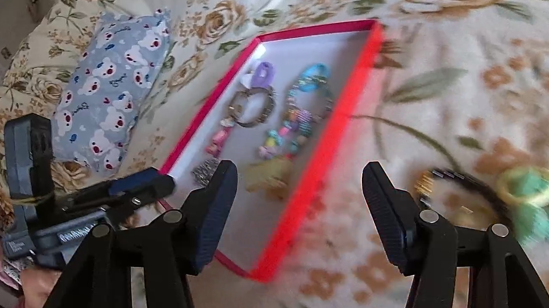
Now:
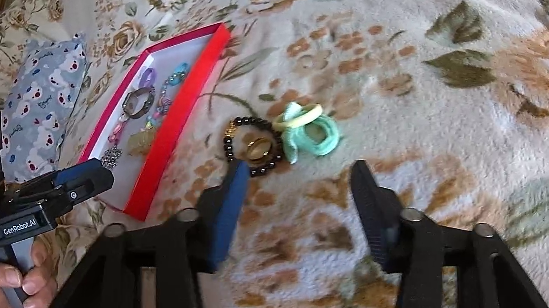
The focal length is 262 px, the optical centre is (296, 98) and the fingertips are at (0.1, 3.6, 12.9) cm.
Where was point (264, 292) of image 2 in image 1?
out of view
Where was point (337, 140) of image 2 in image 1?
out of view
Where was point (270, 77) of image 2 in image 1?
[466, 113]
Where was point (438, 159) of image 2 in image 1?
out of view
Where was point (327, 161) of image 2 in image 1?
out of view
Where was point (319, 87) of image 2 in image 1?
[535, 141]
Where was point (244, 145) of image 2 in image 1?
[448, 209]
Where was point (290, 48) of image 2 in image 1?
[486, 76]
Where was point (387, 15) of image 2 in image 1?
out of view
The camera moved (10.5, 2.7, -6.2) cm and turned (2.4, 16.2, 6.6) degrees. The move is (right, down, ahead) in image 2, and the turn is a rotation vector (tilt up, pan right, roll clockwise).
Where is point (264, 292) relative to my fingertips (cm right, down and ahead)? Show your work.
Match in image 1: out of view, so can't triangulate
Estimated depth ≈ 11.9 cm
Right of the camera ≈ -1.8 cm
Down from the camera ≈ 11.1 cm
Offset = (right, down, depth) - fingertips = (-1.8, 11.1, 11.9) - (0.1, 3.6, 12.9) = (-1.9, 7.5, -1.0) cm
Between the fingers? no
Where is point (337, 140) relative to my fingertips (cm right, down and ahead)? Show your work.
Match in image 1: out of view, so can't triangulate
Estimated depth ≈ 16.5 cm
Right of the camera = (x - centre x) · depth / focal length = (337 - 296) · 16.5 / 262 = 2.6 cm
Down from the camera = (y - centre y) · depth / focal length = (140 - 98) · 16.5 / 262 = 2.6 cm
Offset = (right, down, depth) - fingertips = (2.6, 2.6, 16.5) - (0.1, 3.6, 12.9) = (2.5, -1.0, 3.6) cm
Between the fingers? no
